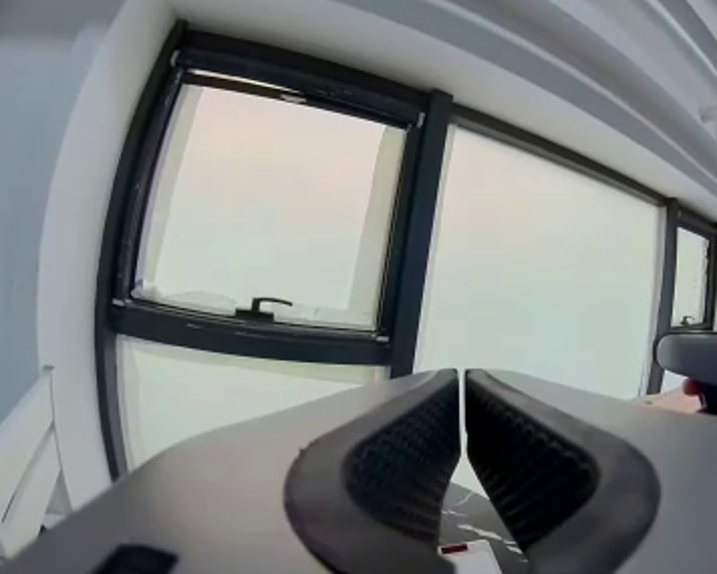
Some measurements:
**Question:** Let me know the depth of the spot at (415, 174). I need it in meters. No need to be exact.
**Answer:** 0.92 meters

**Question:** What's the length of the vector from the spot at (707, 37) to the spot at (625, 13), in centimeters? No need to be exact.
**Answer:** 33 centimeters

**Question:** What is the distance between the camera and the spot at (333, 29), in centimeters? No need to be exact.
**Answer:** 68 centimeters

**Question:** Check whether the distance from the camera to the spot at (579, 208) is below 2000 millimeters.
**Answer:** Yes

